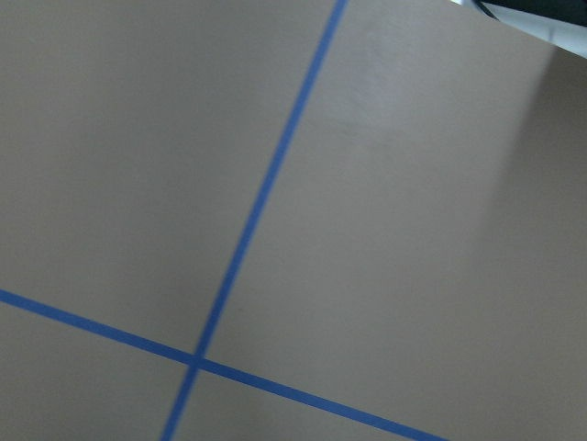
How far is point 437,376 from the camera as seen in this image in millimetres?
393

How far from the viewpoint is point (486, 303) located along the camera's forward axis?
1.304 feet

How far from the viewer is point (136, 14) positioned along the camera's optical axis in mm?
373

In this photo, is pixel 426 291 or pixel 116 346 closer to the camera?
pixel 116 346

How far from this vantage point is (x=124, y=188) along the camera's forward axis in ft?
1.219

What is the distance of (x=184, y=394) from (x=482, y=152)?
350mm

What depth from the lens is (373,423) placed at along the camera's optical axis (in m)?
0.387

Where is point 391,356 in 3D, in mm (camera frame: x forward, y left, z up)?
(389, -89, -126)

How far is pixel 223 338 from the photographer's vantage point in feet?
1.234

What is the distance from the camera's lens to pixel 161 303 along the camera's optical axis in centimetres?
37.2

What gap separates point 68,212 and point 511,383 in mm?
433

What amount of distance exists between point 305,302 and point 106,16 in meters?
0.307

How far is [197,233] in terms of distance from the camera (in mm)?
375

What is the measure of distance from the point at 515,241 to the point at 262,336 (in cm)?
25.3

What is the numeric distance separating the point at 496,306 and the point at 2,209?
0.452 meters

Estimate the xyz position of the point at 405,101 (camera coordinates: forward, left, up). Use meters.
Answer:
(0.393, -0.103, 0.109)

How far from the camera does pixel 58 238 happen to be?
367 mm

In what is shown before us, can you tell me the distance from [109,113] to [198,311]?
0.625ft

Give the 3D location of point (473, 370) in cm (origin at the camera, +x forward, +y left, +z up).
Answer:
(39.6, -16.7, -14.1)
